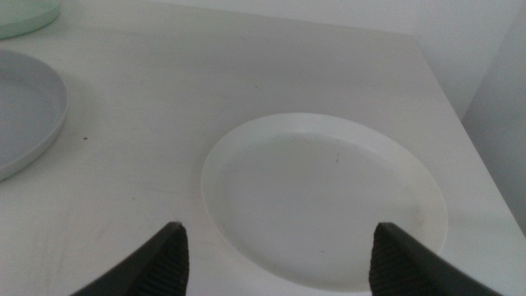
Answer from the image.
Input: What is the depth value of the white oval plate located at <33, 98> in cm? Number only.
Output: 36.8
